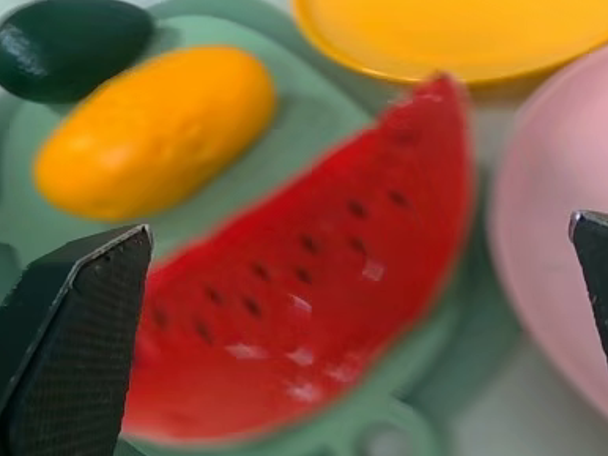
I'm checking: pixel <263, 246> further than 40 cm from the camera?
Nope
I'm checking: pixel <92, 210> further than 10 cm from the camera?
Yep
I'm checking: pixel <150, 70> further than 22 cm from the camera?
Yep
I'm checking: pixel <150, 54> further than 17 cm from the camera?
Yep
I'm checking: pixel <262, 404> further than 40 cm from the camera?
Nope
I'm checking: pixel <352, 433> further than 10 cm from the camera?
Yep
